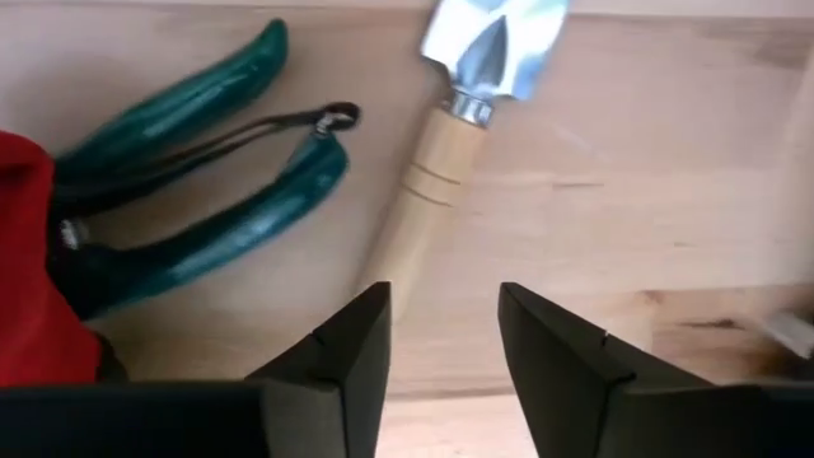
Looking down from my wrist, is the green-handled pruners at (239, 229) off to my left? yes
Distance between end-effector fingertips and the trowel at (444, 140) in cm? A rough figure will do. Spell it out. five centimetres
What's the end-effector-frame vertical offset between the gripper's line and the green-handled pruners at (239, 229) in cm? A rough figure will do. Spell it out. two centimetres up
